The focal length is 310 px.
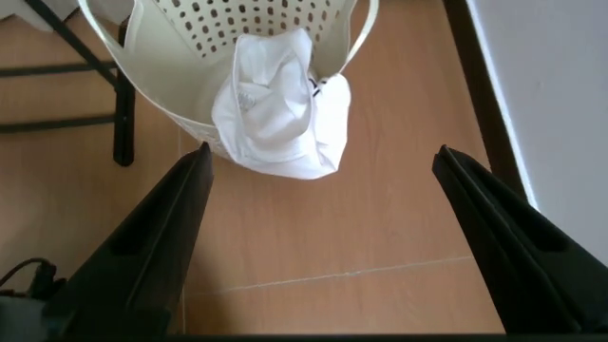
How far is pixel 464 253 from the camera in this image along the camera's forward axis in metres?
0.774

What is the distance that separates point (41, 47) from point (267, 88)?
810 millimetres

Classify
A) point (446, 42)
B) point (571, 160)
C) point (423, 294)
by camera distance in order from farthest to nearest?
point (446, 42) → point (423, 294) → point (571, 160)

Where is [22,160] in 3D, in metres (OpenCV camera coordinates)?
(-0.720, -0.029, 0.780)

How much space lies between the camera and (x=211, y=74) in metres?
0.830

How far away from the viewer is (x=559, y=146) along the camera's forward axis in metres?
0.654

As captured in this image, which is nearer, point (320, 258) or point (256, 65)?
point (256, 65)

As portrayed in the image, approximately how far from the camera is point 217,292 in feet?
2.349

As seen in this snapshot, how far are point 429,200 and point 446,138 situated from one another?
0.619 feet

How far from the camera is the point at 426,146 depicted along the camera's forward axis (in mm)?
843

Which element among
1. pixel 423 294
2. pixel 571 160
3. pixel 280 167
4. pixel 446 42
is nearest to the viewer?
pixel 280 167

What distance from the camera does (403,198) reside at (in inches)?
31.56

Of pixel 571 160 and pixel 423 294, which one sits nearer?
pixel 571 160

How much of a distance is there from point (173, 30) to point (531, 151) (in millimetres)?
863

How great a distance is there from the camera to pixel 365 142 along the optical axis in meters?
0.836

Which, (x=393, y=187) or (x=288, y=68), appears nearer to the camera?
(x=288, y=68)

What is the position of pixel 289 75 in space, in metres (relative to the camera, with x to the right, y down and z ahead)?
(-0.021, -0.145, 0.467)

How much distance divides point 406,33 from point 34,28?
1090mm

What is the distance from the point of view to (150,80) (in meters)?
0.574

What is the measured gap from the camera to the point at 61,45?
0.866m

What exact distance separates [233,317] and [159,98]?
501 mm

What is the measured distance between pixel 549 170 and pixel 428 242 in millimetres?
309

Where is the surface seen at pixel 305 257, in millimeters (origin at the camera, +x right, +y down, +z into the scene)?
(6, 209, 748)
